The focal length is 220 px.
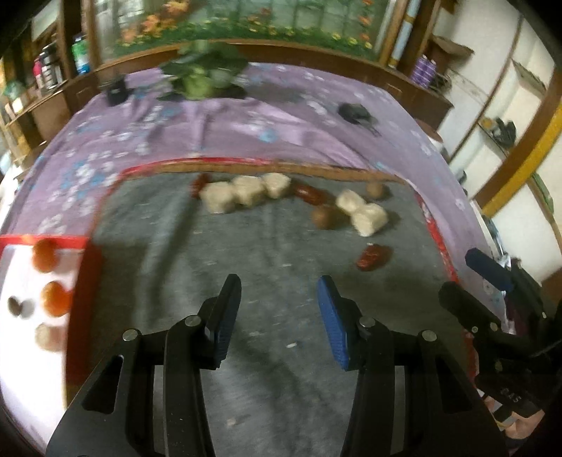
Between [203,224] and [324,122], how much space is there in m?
0.268

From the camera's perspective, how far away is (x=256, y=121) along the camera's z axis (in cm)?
28.2

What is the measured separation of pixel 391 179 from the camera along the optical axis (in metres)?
0.248

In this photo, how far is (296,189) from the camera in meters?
0.217

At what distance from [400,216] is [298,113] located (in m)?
0.237

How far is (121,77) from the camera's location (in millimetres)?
288

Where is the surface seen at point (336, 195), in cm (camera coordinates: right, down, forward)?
(6.4, -3.7, 22.9)

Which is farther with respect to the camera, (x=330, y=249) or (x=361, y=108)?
(x=361, y=108)

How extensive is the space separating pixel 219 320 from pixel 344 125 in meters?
0.363

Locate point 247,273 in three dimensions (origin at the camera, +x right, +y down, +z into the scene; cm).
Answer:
(-2.5, 3.5, 17.2)

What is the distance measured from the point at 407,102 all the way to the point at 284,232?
4.788 ft

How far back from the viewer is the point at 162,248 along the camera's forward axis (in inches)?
6.59

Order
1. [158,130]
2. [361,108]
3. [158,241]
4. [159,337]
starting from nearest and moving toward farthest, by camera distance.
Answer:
[159,337], [158,241], [158,130], [361,108]

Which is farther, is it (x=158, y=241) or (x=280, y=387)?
(x=158, y=241)

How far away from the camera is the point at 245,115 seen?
0.301m

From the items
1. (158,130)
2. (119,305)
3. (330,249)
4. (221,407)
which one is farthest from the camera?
(158,130)

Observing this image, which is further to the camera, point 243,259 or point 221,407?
point 243,259

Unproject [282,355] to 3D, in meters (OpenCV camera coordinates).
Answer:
(0.003, 0.092, 0.140)

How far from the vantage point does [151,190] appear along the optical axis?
19.8 cm

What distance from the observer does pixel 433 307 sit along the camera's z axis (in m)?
0.172

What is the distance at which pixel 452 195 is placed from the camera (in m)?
0.279

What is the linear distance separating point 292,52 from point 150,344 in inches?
52.79

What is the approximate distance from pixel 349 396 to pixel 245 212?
0.187m
